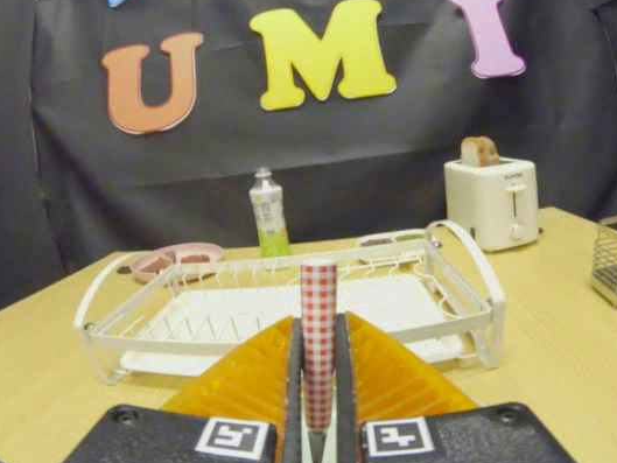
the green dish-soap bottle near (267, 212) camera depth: 0.707 m
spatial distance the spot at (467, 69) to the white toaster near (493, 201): 0.499 m
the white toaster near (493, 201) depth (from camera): 0.587 m
